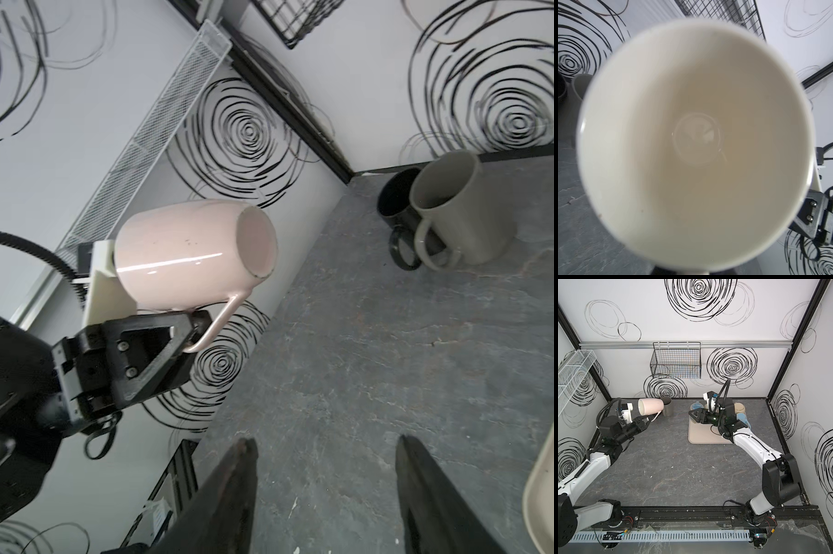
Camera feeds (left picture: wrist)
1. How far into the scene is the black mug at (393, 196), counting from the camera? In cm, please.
The black mug at (393, 196) sits about 43.9 cm away.
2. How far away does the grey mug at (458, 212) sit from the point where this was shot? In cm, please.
About 30.3 cm from the camera.
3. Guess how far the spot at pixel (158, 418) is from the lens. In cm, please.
Roughly 74.3 cm.
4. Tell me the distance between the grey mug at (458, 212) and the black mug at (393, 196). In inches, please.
They're about 5.7 in apart.
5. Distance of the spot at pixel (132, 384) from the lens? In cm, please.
Depth: 26.9 cm.
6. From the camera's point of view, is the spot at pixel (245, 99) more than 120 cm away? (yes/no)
No.
